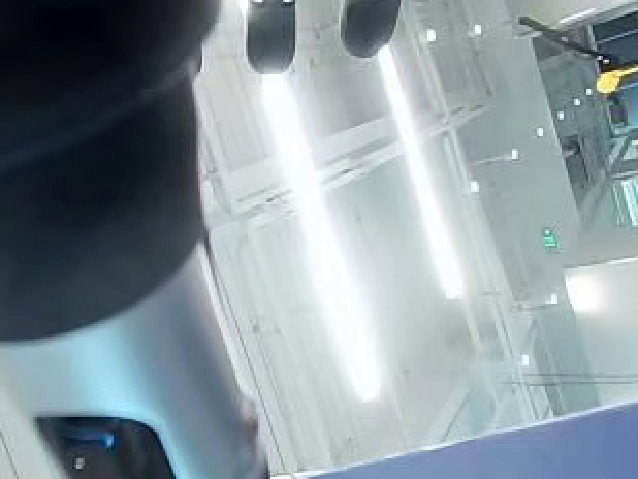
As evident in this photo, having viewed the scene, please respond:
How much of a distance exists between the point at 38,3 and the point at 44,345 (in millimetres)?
29

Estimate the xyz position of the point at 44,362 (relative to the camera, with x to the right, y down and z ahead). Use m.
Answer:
(-0.025, 0.011, 0.054)

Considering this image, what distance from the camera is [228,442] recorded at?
69mm

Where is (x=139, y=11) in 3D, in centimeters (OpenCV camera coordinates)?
(-1.4, -1.8, 4.7)

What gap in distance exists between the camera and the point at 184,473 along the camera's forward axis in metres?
0.065

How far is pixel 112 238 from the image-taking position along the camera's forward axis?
51 mm

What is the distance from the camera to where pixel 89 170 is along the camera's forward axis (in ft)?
0.153

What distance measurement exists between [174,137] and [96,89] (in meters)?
0.010

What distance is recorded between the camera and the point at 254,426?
76 millimetres

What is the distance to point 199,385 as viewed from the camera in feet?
0.208

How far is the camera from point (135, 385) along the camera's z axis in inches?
2.26

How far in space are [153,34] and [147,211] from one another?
0.049 ft

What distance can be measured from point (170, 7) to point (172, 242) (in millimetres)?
21

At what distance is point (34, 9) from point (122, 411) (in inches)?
1.47

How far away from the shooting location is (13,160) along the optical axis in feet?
0.140

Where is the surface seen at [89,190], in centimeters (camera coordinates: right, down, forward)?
(-1.8, -0.4, 4.8)

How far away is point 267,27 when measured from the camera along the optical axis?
0.625ft
